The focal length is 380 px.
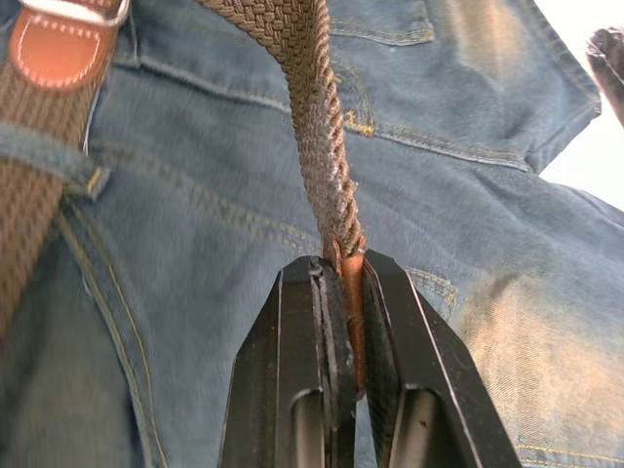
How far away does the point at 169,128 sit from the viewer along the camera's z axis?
19.0cm

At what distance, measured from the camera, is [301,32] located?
0.388 feet

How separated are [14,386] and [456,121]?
0.311 m

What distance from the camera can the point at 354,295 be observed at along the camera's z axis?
80 millimetres

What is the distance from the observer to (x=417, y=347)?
63 mm

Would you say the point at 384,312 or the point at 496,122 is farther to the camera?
the point at 496,122

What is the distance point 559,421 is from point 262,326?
1.016 ft

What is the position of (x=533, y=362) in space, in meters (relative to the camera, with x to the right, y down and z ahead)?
(0.167, 0.099, 0.283)

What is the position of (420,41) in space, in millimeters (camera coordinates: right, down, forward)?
(85, -149, 297)

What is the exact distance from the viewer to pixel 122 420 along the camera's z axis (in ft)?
0.500

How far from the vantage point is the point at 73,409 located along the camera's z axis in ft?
0.488

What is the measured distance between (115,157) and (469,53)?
28.5 centimetres

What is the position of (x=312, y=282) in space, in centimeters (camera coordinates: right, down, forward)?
(0.0, 1.0, 7.7)

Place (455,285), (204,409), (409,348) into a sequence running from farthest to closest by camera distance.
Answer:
(455,285)
(204,409)
(409,348)

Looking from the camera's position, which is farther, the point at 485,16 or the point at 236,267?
the point at 485,16

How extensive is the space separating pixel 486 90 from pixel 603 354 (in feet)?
0.798

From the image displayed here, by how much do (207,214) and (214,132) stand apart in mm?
45

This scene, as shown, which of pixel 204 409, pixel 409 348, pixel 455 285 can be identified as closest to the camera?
pixel 409 348

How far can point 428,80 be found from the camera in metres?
0.296

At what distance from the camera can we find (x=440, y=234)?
0.873 ft

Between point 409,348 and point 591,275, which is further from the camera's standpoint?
point 591,275

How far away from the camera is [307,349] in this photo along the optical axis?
0.201 ft

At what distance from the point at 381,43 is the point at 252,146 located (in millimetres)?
147
